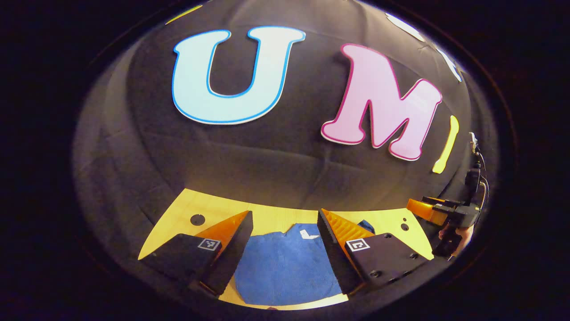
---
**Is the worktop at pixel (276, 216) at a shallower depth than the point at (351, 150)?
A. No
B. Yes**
A. No

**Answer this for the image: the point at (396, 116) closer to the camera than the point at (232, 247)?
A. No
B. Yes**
A. No

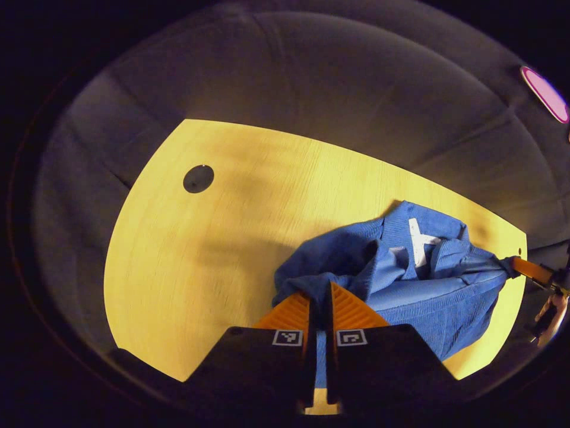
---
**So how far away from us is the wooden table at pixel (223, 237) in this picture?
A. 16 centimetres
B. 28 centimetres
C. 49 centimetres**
B. 28 centimetres

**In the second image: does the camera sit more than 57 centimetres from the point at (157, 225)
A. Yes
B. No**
B. No

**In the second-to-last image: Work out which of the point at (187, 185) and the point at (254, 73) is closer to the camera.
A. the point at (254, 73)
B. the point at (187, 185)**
A. the point at (254, 73)

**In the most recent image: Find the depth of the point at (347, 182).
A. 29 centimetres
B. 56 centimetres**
A. 29 centimetres

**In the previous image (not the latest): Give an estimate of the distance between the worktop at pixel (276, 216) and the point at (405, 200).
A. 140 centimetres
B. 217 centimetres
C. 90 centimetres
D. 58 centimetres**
D. 58 centimetres

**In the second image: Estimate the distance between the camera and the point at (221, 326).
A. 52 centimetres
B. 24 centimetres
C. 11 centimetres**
B. 24 centimetres

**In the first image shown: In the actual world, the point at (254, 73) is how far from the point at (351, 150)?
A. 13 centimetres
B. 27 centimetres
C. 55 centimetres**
B. 27 centimetres

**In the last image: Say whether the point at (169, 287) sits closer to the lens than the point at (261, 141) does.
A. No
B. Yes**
B. Yes

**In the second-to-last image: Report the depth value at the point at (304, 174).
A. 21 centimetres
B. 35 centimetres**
B. 35 centimetres

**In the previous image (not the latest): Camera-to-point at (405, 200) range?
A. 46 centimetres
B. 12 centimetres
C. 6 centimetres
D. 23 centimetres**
A. 46 centimetres

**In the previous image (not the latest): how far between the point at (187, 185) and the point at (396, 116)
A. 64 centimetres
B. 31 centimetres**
A. 64 centimetres

